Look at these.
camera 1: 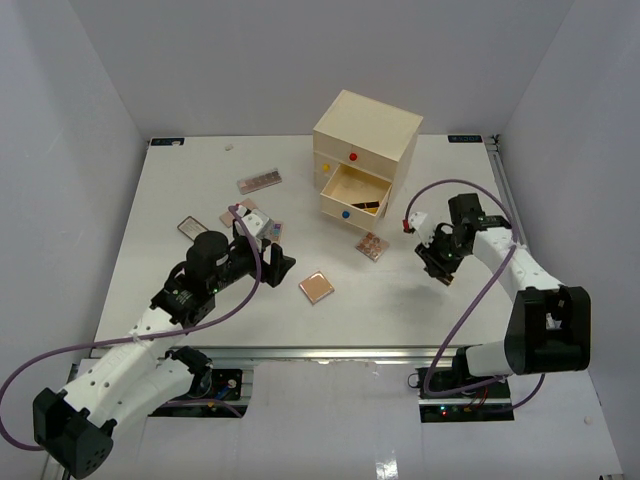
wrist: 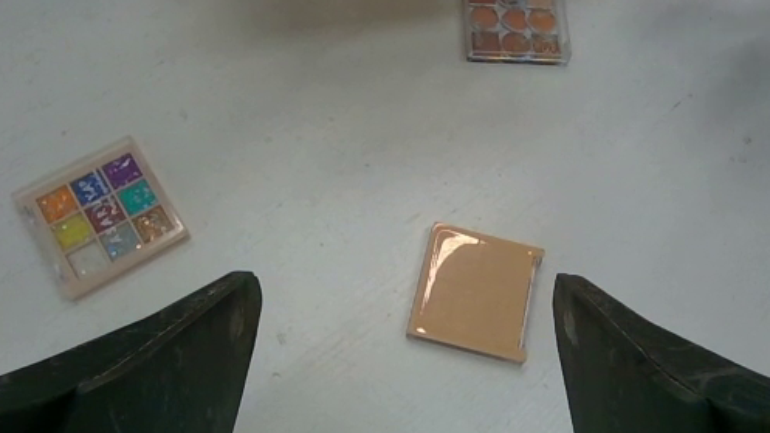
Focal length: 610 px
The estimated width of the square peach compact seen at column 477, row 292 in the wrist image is 6.4 centimetres.
